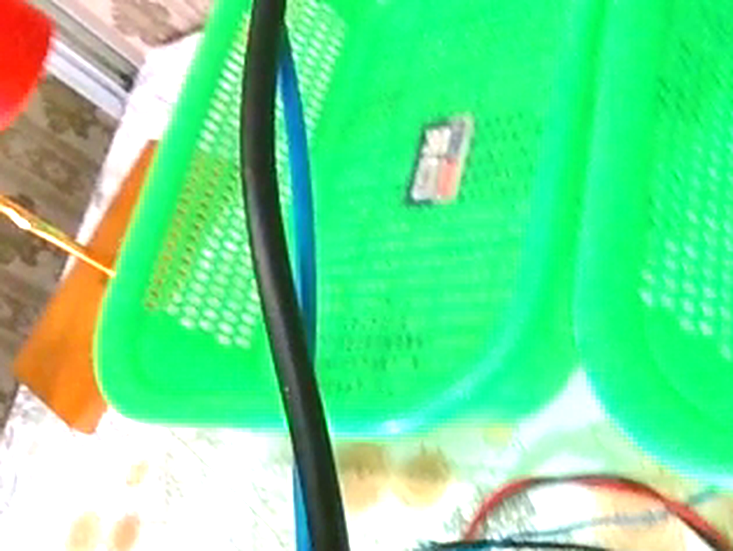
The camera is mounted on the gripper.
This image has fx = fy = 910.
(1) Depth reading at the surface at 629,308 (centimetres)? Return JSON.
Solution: {"estimate_cm": 30.0}
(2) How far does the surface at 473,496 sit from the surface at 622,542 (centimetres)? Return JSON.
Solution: {"estimate_cm": 7.2}
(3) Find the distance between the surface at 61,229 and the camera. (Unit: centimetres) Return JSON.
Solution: {"estimate_cm": 83.1}
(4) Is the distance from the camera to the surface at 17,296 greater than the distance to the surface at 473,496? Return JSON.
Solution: {"estimate": true}
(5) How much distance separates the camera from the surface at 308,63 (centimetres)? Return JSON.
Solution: {"estimate_cm": 58.6}
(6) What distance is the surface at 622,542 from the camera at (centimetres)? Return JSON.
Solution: {"estimate_cm": 35.7}
